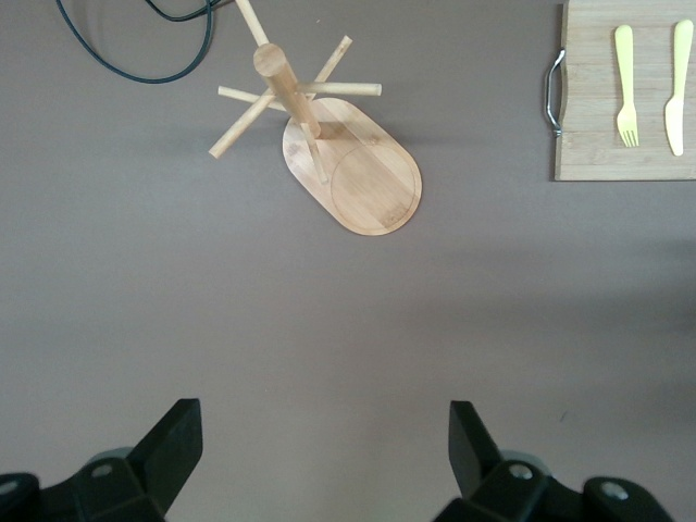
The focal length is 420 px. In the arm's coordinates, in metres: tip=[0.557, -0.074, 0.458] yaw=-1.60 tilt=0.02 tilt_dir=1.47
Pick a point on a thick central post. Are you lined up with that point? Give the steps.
Thick central post: at (272, 64)
Spot straight below the gripper: (351, 280)
Gap right in the image: about -0.048 m
Gap up in the image: about 0.200 m
Image right, in the arm's axes = (cos(yaw), sin(yaw)) = (cos(-1.60), sin(-1.60)) = (-0.029, -1.000)
Image up, in the arm's axes = (-sin(yaw), cos(yaw)) = (1.000, -0.029)
Move = gap right * image right + gap up * image up = -0.048 * (-0.029, -1.000) + 0.200 * (1.000, -0.029) = (0.201, 0.042) m
New position = tip + move = (0.557, -0.074) + (0.201, 0.042) = (0.758, -0.032) m
Length of the move = sqrt(0.201^2 + 0.042^2) = 0.205 m
Lined up (within 0.02 m)? 0.205 >= 0.02, so no
